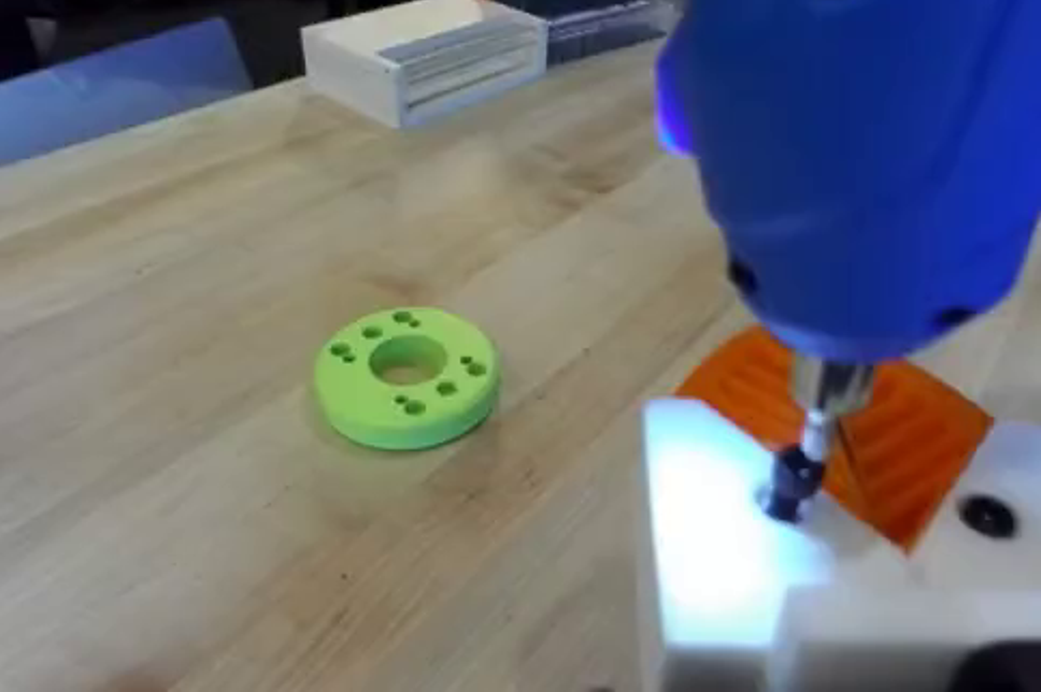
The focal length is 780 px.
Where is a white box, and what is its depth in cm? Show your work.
Position in the image: (426, 50)
Endpoints: (311, 88), (547, 30)
Size in pixels = √((547 - 311)² + (88 - 30)²) = 243 px
Real size ≈ 21.4 cm
Depth = focal length × real size / size in pixels = 780 × 21.4 / 243 = 68.7 cm
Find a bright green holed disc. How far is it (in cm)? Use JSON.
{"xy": [405, 375], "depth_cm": 40.2}
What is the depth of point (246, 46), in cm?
176.0
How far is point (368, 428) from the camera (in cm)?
35.6
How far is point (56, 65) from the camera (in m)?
1.316
